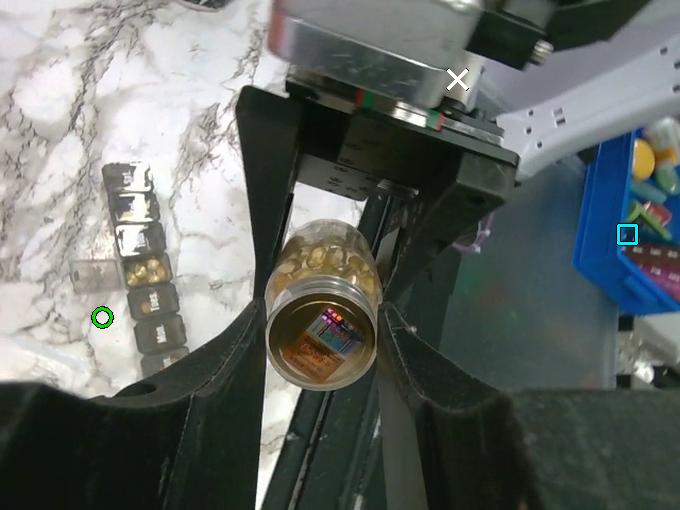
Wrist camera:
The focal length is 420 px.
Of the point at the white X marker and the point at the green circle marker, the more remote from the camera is the point at the green circle marker.
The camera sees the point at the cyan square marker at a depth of 697 mm.
